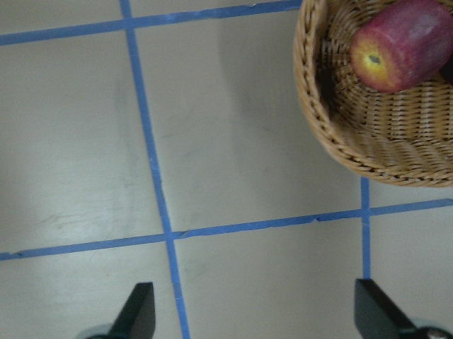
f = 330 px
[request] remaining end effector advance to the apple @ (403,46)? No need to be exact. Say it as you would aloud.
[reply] One hundred thirty-seven millimetres
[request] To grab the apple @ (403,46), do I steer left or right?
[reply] Right
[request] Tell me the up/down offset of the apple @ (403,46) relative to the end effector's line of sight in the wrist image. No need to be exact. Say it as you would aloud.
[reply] One hundred forty-nine millimetres up
